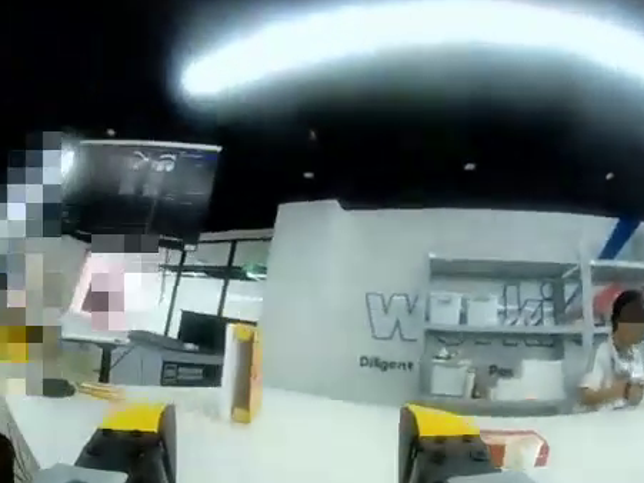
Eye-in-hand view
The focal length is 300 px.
Q1. Is it the surface at x=390, y=202 or the surface at x=300, y=137 that's farther from the camera?
A1. surface at x=390, y=202

Q2. Is it the surface at x=514, y=279 or the surface at x=277, y=475 that's farther from the camera?
A2. surface at x=514, y=279

Q3. Is it the surface at x=346, y=102 or the surface at x=233, y=269 that's farther from the camera?
A3. surface at x=233, y=269

Q4. How distant is the surface at x=233, y=269 from the surface at x=300, y=137 in m? Just the number.
A4. 2.36

Q5. What distance separates the surface at x=540, y=270 from the camera in m? Just the number.
A5. 2.39

Q6. Give the 3D distance separating the surface at x=514, y=279 and the surface at x=346, y=102. (Unit: m) Just the number.
A6. 2.28

Q7. Could you work out the distance between the surface at x=390, y=202 and the surface at x=540, y=270 in m? Just the number.
A7. 1.79

